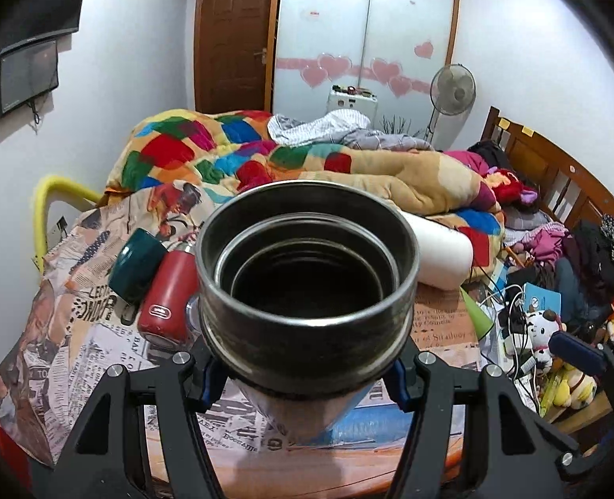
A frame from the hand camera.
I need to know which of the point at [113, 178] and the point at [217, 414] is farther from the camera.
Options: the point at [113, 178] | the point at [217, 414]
the point at [113, 178]
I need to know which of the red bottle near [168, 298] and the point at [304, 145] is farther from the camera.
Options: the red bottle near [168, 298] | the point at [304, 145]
the point at [304, 145]
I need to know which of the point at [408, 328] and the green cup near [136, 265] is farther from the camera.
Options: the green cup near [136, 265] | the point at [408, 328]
the green cup near [136, 265]
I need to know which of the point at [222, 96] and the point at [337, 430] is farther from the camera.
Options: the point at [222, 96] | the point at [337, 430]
the point at [222, 96]
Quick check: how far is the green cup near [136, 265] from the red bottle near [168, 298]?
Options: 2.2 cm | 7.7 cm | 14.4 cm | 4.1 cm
7.7 cm
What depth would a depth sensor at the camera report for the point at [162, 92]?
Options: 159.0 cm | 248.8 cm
159.0 cm
